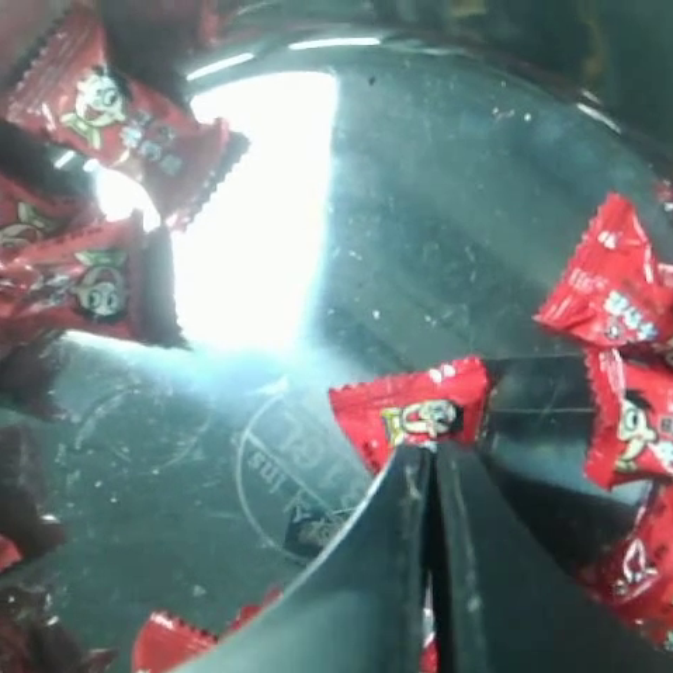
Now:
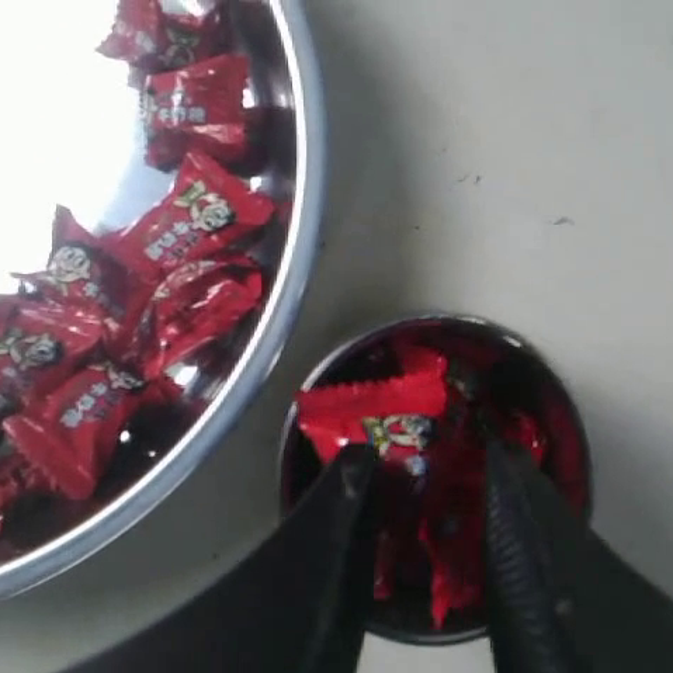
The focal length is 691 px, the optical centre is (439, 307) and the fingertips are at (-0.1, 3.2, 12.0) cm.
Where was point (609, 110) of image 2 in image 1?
out of view
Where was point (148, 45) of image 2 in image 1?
[641, 329]
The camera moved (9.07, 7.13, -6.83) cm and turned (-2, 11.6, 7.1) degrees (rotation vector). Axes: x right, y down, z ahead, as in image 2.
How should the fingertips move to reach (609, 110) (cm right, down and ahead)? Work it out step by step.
Match in image 1: out of view, so can't triangulate
Estimated depth ≈ 22.7 cm
Right of the camera = (x - centre x) · depth / focal length = (609 - 439) · 22.7 / 691 = 5.6 cm
Down from the camera = (y - centre y) · depth / focal length = (110 - 307) · 22.7 / 691 = -6.5 cm
Offset = (right, down, depth) - fingertips = (5.6, -6.5, 22.7) - (-0.1, 3.2, 12.0) = (5.7, -9.7, 10.7) cm
Between the fingers? no
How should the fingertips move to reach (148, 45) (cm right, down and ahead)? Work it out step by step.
Match in image 1: (641, 329)
Lens distortion: small
Corrected for the turn = (641, 329) rotated by (2, -11.6, -7.1) degrees = (496, 289)
Parallax in x = 496 - 148 = 348 px
Pixels from centre = 496 - 439 = 57 px
Depth = (focal length · move right - pixels from centre · move ahead) / parallax = (691 · 9.07 - 57 · (-6.83)) / 348 = (6267.37 - (-389.31)) / 348 = 6656.68 / 348 = 19.1 cm
Right of the camera ≈ -7.9 cm
Down from the camera ≈ -7.1 cm
Offset = (right, down, depth) - fingertips = (-7.9, -7.1, 19.1) - (-0.1, 3.2, 12.0) = (-7.8, -10.3, 7.1) cm
Between the fingers? no
